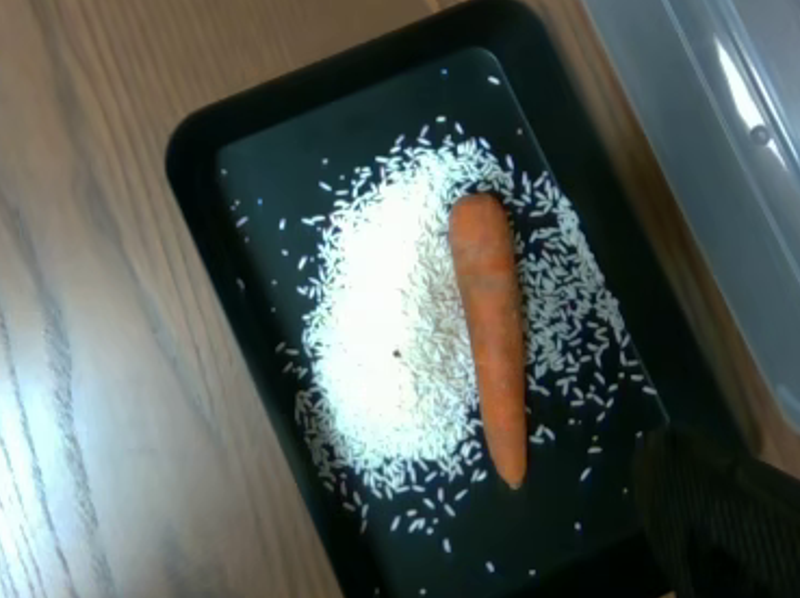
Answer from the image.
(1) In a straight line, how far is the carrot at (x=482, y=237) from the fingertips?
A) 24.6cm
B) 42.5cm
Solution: A
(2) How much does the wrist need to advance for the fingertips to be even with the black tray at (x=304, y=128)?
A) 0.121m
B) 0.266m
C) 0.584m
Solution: B
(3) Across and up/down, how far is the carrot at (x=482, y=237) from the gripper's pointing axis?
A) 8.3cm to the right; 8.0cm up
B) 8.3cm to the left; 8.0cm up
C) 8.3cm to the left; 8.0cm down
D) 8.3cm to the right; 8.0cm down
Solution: D
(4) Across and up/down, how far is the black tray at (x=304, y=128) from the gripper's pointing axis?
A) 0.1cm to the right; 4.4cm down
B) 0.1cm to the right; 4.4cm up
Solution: A
